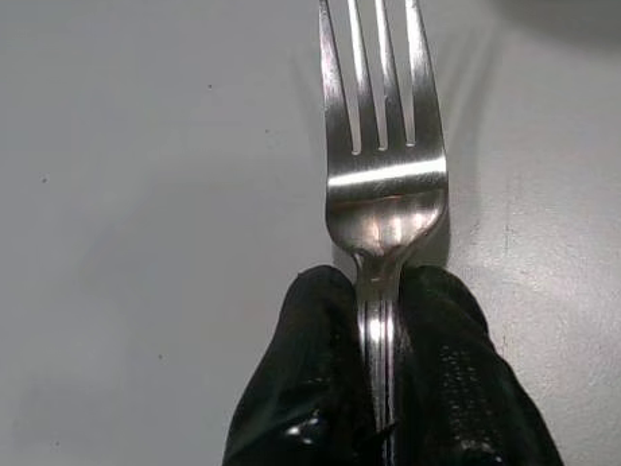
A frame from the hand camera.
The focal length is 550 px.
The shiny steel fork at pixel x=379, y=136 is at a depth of 4.5in.
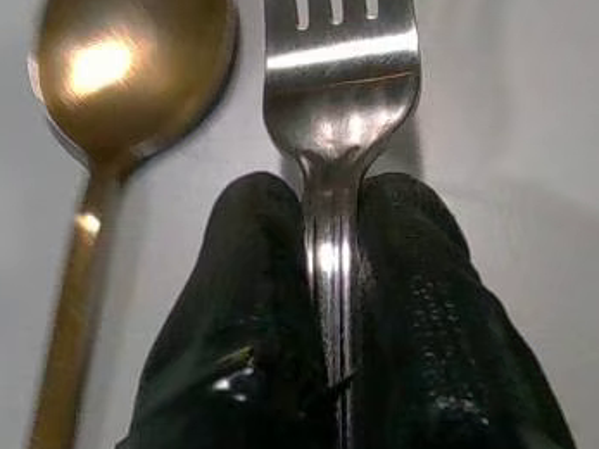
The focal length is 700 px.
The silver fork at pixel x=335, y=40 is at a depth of 4.6in.
